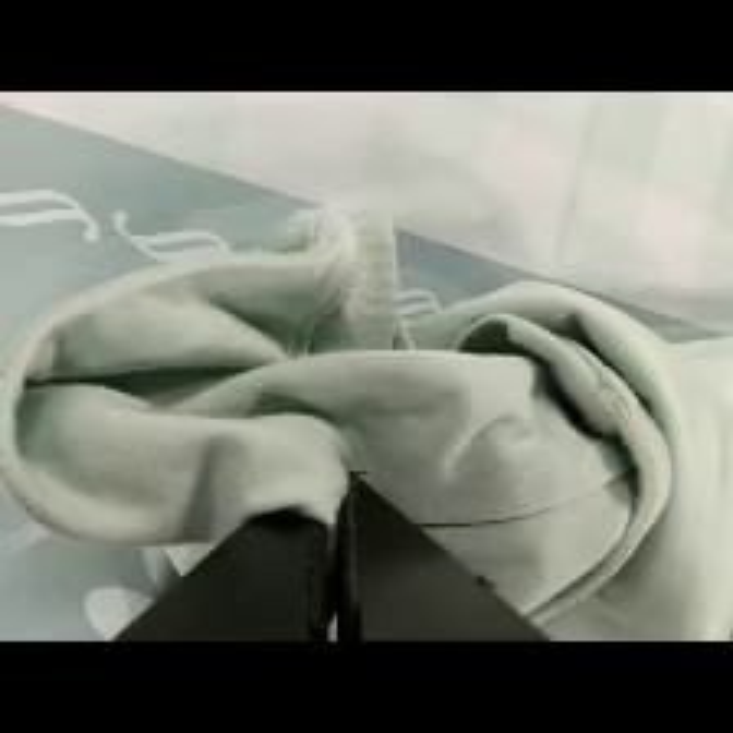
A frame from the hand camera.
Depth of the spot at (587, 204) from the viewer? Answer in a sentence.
Relative to the camera, the spot at (587, 204) sits at a depth of 25.7cm.

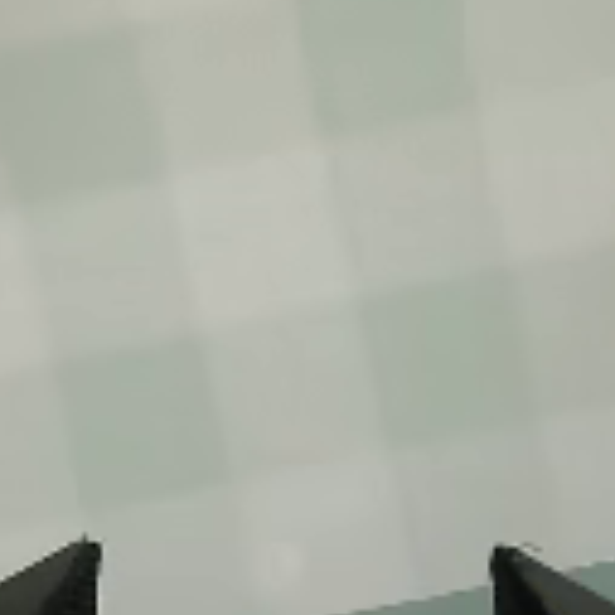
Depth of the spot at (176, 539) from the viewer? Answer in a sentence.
Relative to the camera, the spot at (176, 539) sits at a depth of 29.0cm.

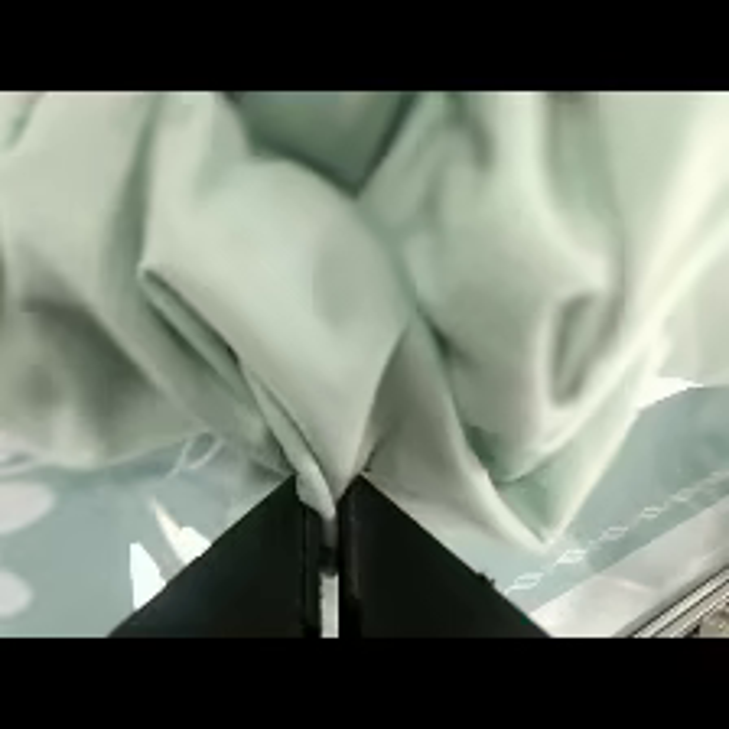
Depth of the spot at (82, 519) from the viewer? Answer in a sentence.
Relative to the camera, the spot at (82, 519) sits at a depth of 19.8cm.

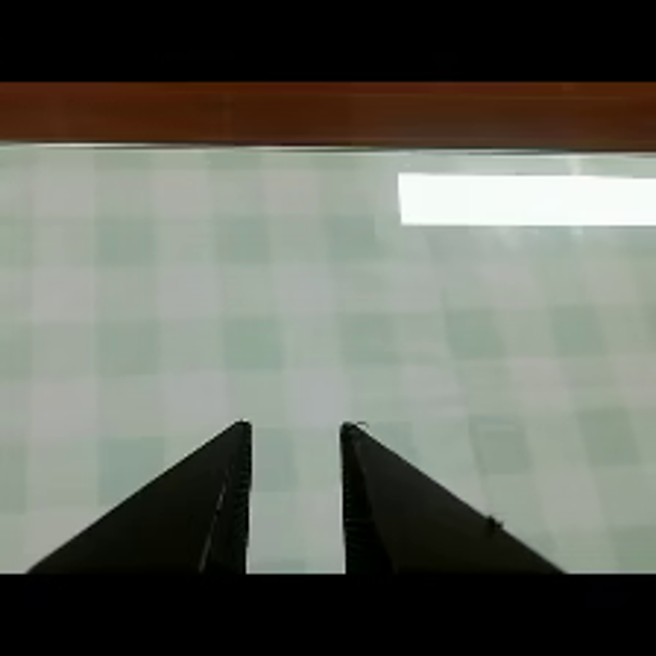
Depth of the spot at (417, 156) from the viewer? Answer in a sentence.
Relative to the camera, the spot at (417, 156) sits at a depth of 54.0cm.

